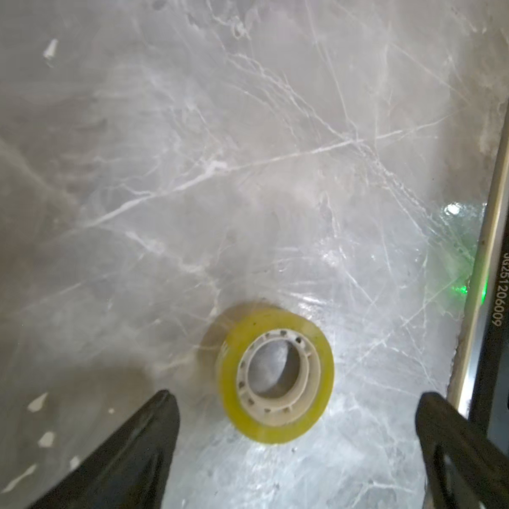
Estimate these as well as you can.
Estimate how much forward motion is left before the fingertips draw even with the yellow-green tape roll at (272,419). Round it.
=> 1 centimetre
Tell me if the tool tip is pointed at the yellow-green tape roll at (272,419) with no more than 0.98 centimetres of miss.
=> No
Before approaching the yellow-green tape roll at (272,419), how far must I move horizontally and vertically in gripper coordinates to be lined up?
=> Left 0.8 centimetres, down 2.2 centimetres
